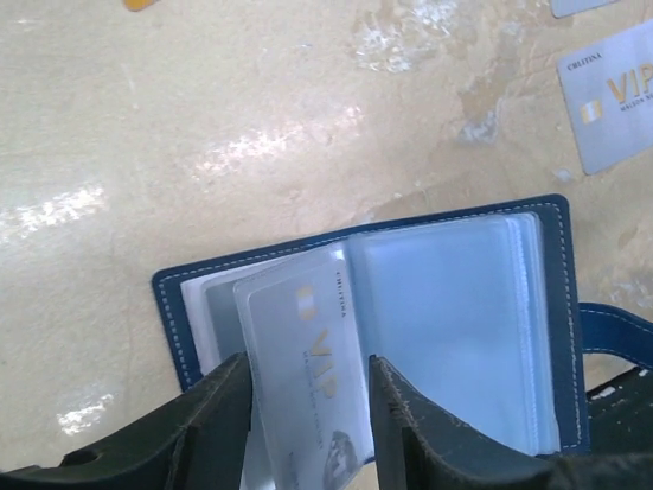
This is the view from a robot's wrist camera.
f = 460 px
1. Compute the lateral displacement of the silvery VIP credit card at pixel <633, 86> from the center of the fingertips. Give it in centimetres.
right 14.7
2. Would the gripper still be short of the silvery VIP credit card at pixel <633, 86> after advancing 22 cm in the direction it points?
no
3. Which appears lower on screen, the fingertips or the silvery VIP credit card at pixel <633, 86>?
the fingertips
